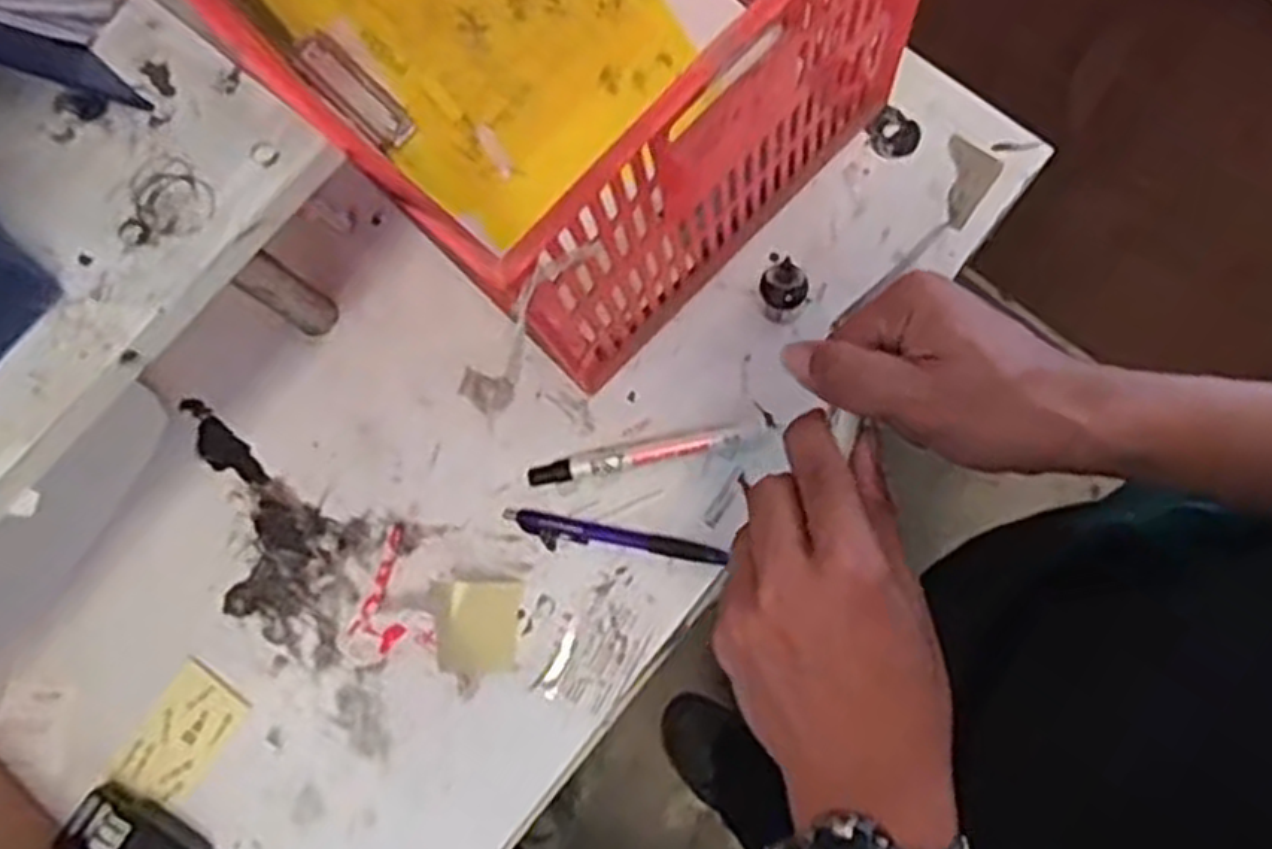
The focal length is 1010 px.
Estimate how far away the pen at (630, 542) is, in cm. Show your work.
Opposite edges: (509, 519), (728, 561)
Physical size across the view ≈ 13.1 cm
Size in the image = √((728 − 509)² + (561 − 519)²) = 223 px
Distance from the camera = focal length × physical size ÷ size in the image = 1010 × 13.1 ÷ 223 = 59.3 cm
